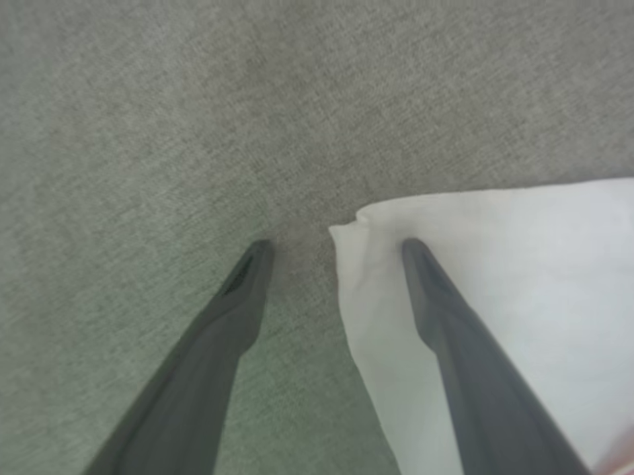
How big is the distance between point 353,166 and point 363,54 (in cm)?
3.1

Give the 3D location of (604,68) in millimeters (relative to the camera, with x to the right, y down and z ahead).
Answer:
(81, -48, 81)

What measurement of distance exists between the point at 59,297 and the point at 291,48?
3.98 inches

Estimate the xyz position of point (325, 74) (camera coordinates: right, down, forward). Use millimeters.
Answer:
(2, -45, 89)

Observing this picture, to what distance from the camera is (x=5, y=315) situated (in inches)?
4.30

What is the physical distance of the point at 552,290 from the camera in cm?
9.0

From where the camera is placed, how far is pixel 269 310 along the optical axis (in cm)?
10.1

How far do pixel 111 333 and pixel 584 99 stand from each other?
0.155m

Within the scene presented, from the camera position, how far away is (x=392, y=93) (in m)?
0.088

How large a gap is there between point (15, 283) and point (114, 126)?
0.191ft

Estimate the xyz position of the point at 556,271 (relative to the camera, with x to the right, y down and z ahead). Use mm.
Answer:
(69, 10, 88)

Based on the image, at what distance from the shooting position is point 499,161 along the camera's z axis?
8.7 centimetres

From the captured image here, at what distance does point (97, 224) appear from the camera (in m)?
0.102

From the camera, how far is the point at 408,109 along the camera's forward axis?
0.088 meters

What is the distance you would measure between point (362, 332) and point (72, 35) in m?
0.120

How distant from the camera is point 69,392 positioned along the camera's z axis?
111mm

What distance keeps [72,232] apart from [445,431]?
128mm

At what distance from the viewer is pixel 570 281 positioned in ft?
0.291
